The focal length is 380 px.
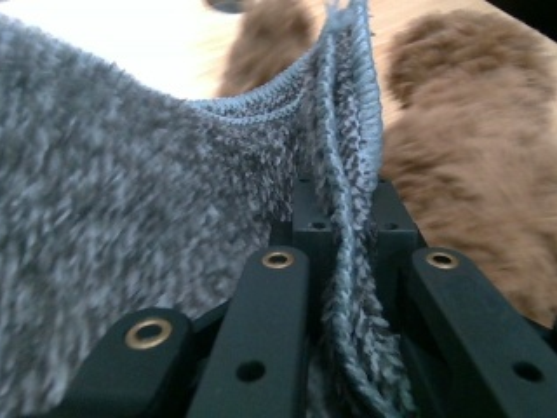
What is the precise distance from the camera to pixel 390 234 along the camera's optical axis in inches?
3.26

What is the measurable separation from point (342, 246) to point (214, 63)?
0.268 m

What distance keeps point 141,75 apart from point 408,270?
281 millimetres

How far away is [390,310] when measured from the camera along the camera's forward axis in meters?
0.084

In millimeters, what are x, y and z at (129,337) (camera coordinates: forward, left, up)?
(63, 24, -21)

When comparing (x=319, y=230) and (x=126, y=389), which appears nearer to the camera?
(x=126, y=389)

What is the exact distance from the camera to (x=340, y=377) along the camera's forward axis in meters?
0.076

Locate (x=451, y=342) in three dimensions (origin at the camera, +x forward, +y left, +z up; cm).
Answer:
(5.6, -2.7, -2.1)

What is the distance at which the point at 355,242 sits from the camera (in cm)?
8.7

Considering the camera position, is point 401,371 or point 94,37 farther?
point 94,37

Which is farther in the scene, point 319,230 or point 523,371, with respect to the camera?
point 319,230

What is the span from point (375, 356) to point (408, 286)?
16 millimetres

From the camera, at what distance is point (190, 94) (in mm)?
289

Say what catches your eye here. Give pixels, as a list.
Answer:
- bear [502,175]

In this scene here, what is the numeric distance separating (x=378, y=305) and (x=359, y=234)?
0.056 ft

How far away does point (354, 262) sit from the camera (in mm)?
84

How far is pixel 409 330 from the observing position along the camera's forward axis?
76 millimetres

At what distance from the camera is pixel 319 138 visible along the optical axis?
0.344 feet
